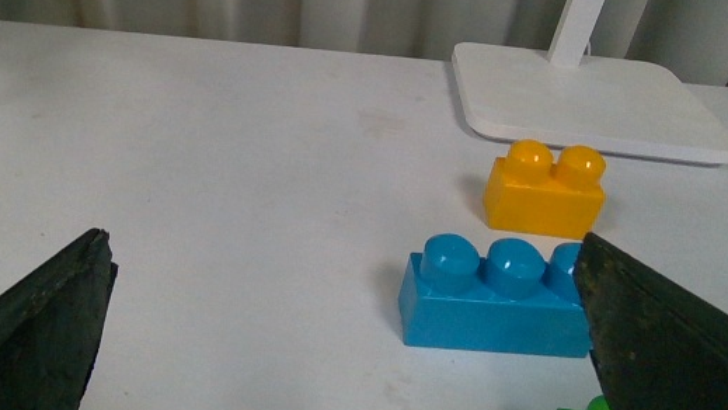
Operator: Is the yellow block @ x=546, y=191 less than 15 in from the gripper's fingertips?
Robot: Yes.
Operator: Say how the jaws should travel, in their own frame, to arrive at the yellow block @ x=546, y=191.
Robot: 6.1 in to the right / 5.3 in down / 8.3 in forward.
